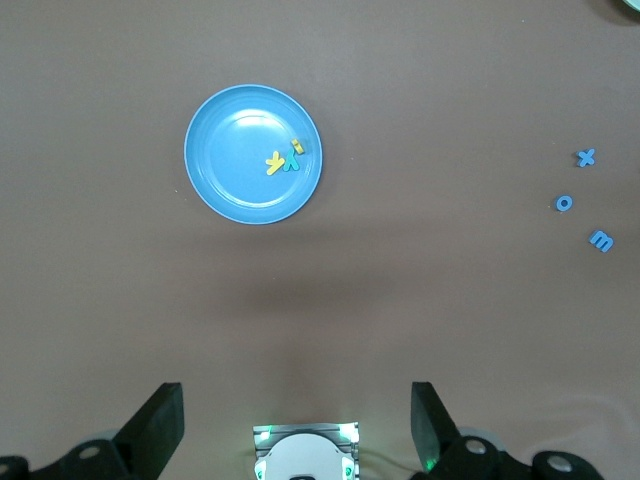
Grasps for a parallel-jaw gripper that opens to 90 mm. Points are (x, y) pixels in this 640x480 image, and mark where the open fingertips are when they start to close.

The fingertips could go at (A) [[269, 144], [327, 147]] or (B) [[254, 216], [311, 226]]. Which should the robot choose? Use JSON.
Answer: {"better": "A", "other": "finger_hits_object"}

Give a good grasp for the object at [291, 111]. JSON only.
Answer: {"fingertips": [[259, 167], [280, 145]]}

